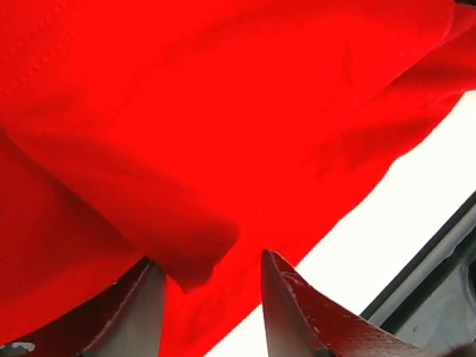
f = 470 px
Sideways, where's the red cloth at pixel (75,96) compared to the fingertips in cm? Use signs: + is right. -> -3.6
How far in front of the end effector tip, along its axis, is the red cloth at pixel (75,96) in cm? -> 1.9
